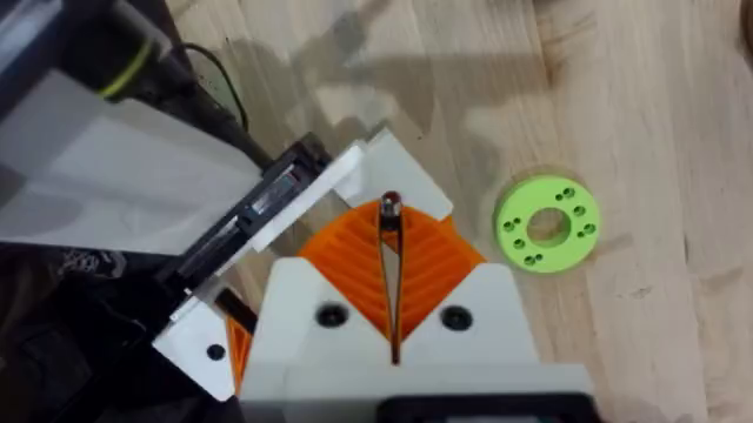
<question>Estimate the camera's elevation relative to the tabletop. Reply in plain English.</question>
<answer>The lens's height over the tabletop is 38.0cm.</answer>
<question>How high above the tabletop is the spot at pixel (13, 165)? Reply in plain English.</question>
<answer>The spot at pixel (13, 165) is 27.5cm above the tabletop.</answer>
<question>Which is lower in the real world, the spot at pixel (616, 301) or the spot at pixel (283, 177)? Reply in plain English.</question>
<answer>The one that's lower is the spot at pixel (616, 301).</answer>
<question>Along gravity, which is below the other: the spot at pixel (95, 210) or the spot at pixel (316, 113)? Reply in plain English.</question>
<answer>The one that's lower is the spot at pixel (316, 113).</answer>
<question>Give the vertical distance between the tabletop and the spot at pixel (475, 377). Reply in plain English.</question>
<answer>The spot at pixel (475, 377) is 30.6cm above the tabletop.</answer>
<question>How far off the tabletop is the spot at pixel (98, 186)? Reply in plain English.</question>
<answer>Relative to the tabletop, the height of the spot at pixel (98, 186) is 25.1cm.</answer>
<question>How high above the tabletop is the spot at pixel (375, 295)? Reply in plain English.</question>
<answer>The spot at pixel (375, 295) is 27.1cm above the tabletop.</answer>
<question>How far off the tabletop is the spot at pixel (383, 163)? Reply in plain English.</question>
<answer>The spot at pixel (383, 163) is 17.3cm above the tabletop.</answer>
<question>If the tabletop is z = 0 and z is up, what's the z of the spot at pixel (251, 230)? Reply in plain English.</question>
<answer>The spot at pixel (251, 230) is 19.4cm above the tabletop.</answer>
